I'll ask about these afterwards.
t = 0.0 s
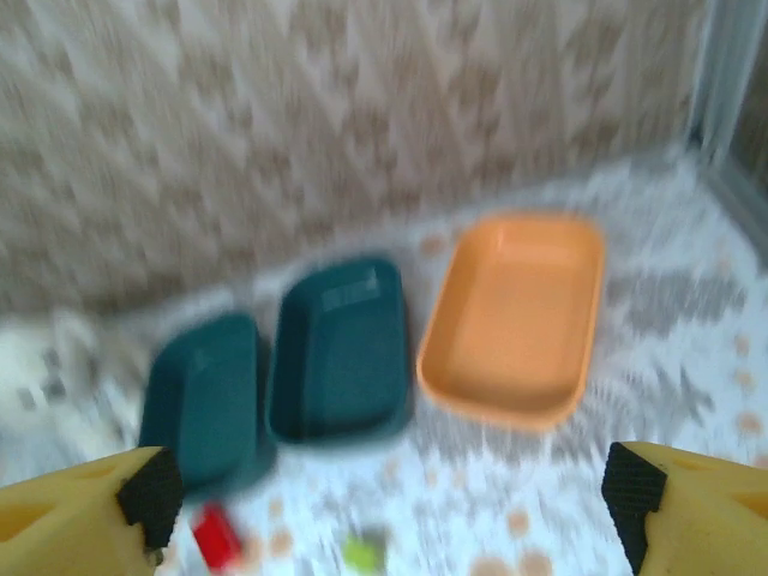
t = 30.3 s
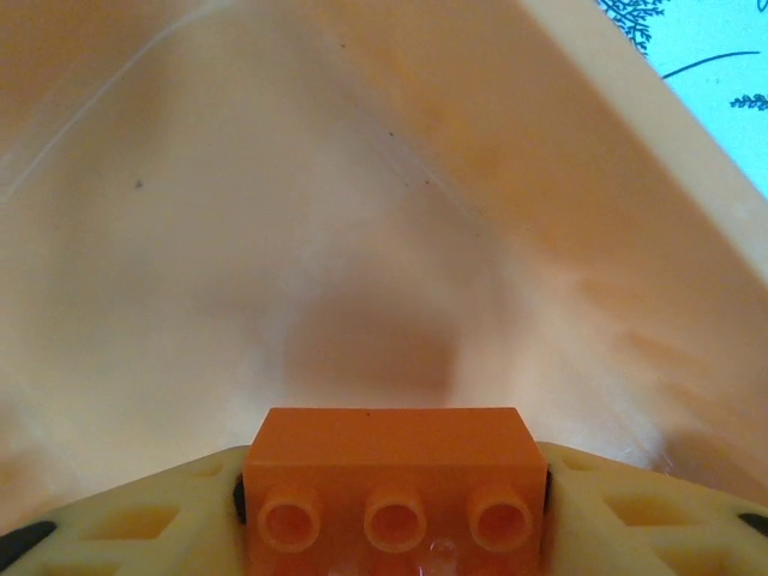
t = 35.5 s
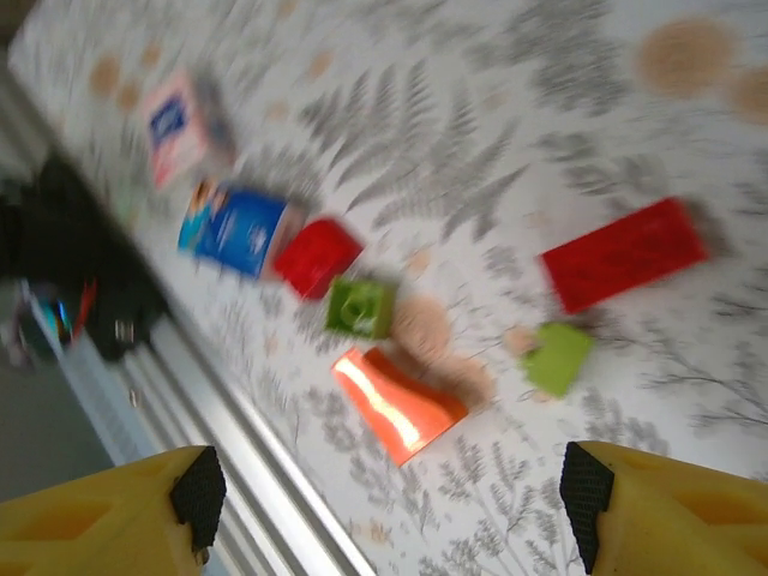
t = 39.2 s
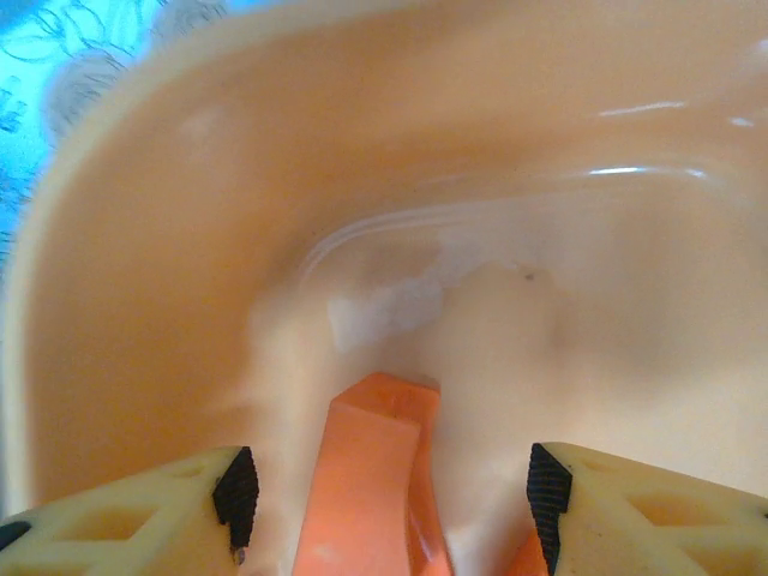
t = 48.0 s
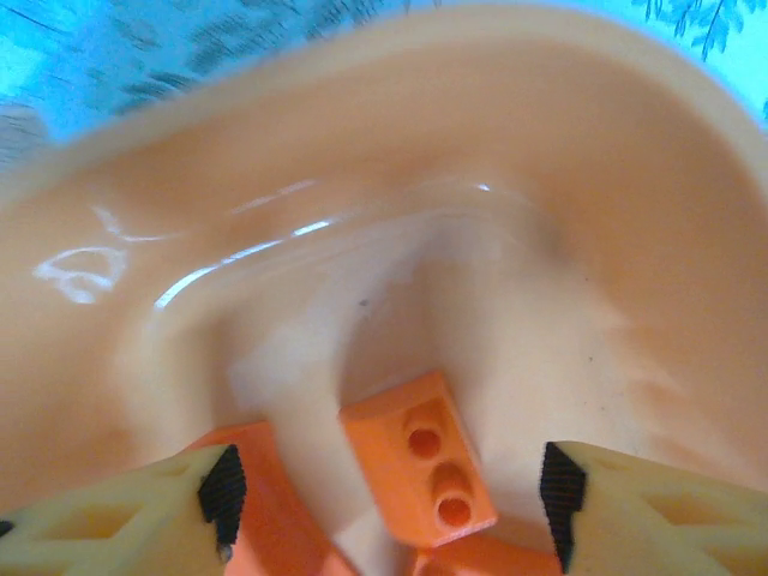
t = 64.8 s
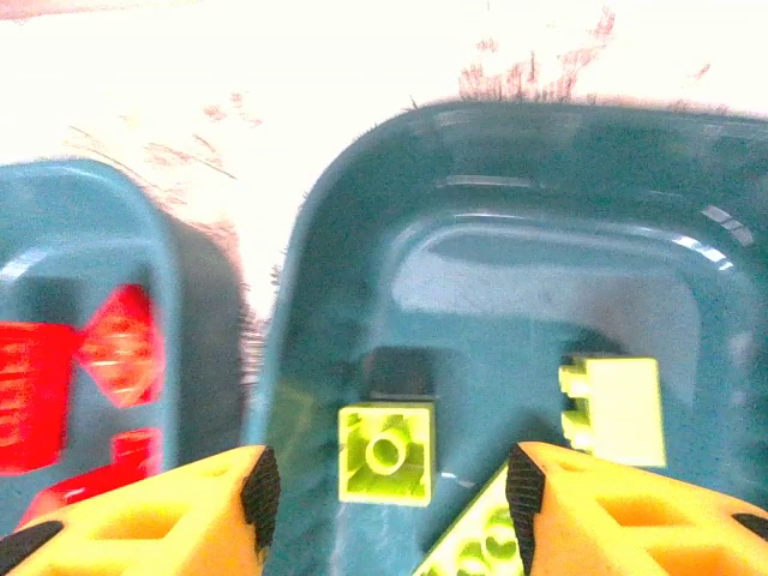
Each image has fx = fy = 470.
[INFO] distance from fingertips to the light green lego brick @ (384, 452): 8.2 cm
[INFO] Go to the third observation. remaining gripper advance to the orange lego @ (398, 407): 12.0 cm
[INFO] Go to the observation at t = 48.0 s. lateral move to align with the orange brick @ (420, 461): Right by 0.7 cm
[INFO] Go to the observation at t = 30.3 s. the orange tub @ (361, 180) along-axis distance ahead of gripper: 4.3 cm
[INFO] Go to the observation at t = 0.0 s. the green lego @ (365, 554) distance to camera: 42.9 cm
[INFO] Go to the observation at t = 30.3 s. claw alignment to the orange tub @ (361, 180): Left by 0.7 cm, then up by 4.7 cm
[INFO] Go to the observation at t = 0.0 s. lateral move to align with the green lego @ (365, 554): Left by 2.0 cm
